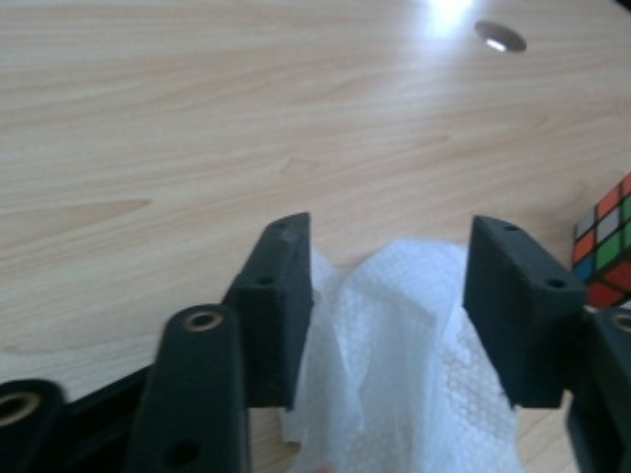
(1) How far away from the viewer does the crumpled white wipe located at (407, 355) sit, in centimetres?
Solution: approx. 16.4 centimetres
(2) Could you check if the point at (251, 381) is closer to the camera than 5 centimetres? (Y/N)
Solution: N
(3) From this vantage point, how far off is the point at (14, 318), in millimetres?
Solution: approx. 156 millimetres
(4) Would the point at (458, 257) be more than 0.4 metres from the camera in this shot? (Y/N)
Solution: N
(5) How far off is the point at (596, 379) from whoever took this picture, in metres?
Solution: approx. 0.062 metres
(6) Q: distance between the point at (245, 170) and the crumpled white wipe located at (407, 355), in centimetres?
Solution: approx. 11.8 centimetres
